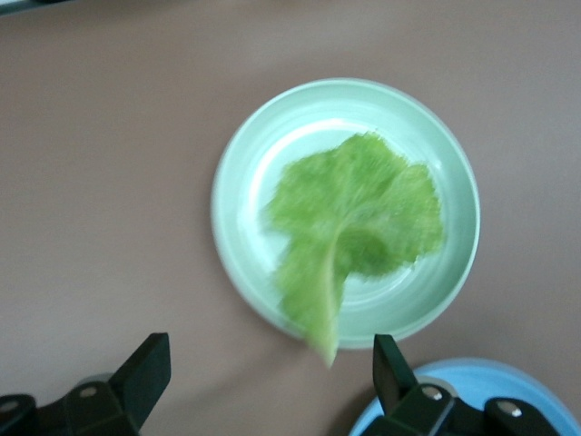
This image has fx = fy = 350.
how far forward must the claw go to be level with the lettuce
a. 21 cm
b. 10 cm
b.
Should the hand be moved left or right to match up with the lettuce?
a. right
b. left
a.
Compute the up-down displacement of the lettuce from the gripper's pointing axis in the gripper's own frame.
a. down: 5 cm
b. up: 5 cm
b.
